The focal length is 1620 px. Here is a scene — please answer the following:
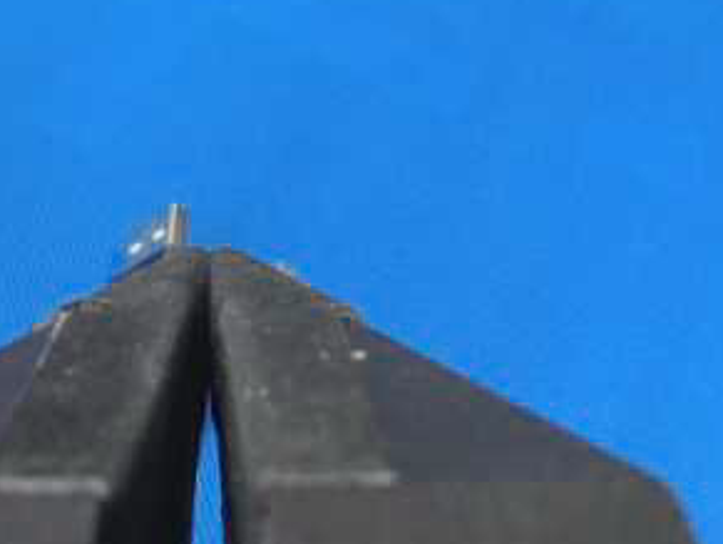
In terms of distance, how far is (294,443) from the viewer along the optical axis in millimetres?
94

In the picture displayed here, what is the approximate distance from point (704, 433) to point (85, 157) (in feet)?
0.40

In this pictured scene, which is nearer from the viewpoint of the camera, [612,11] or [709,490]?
[709,490]

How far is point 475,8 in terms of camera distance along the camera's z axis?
0.34m

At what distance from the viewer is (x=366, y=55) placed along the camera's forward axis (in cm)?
33.0

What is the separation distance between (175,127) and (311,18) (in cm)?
4.5

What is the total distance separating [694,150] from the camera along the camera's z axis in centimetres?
32.9

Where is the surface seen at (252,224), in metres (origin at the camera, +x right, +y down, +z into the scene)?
(-0.020, -0.009, 0.295)

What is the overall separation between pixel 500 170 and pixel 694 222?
1.50 inches

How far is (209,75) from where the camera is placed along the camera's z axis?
0.32 metres

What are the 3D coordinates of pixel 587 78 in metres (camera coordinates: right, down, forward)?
(0.046, -0.040, 0.337)

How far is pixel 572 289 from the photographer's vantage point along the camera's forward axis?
0.980 ft

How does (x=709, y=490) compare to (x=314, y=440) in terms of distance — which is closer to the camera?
(x=314, y=440)

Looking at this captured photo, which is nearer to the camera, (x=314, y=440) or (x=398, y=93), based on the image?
(x=314, y=440)

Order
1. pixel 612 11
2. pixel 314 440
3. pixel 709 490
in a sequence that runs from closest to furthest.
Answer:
pixel 314 440 → pixel 709 490 → pixel 612 11

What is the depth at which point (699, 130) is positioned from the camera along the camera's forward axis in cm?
33.3

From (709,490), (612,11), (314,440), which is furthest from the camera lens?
(612,11)

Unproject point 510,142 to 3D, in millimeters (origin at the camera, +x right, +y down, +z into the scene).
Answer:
(29, -25, 321)

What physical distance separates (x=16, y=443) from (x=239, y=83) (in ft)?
0.76

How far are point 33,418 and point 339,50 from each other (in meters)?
0.24

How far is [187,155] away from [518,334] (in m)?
0.07

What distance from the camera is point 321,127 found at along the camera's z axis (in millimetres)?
314

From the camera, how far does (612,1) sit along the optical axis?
35.6 centimetres
